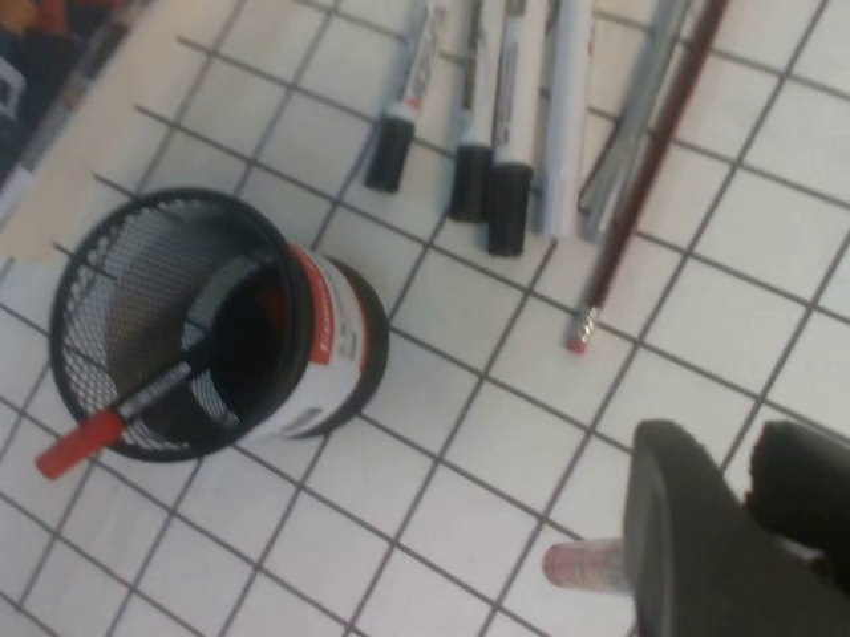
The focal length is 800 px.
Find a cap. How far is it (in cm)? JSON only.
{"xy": [396, 132], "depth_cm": 33.8}
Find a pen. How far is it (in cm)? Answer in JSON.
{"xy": [521, 65], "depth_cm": 32.6}
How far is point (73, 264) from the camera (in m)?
0.271
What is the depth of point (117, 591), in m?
0.363
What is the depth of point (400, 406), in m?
0.336
